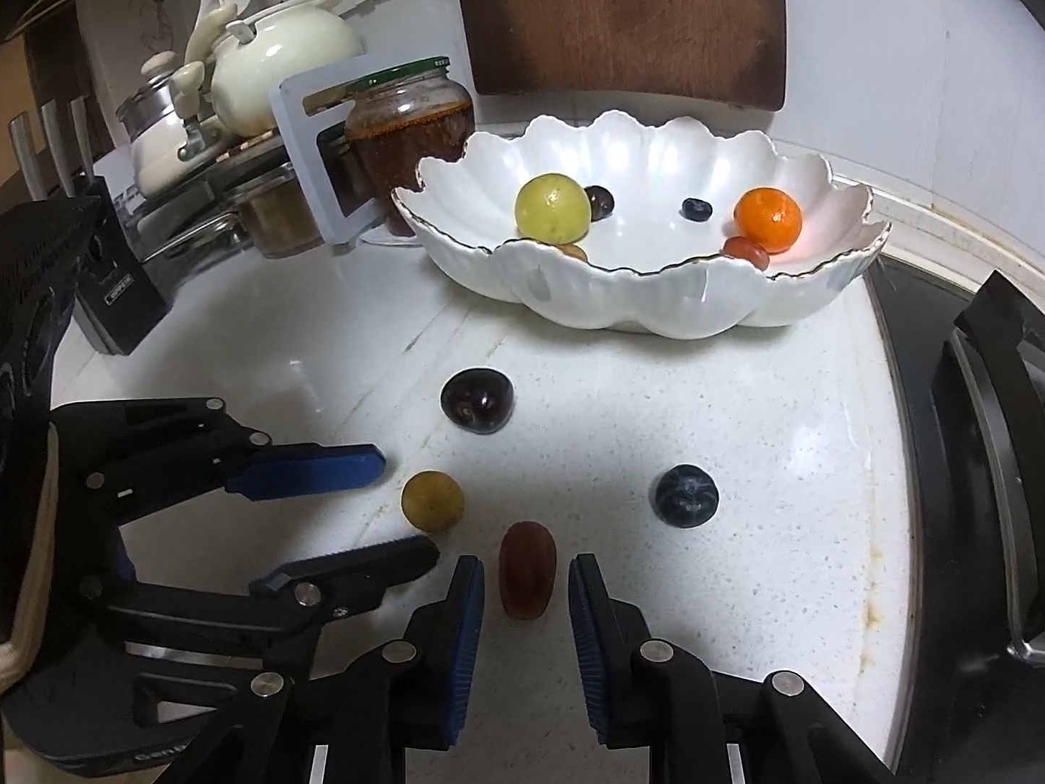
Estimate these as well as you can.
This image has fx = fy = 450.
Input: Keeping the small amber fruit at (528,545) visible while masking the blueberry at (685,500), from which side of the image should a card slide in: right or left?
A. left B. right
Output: B
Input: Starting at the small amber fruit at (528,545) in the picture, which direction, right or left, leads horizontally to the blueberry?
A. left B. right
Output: B
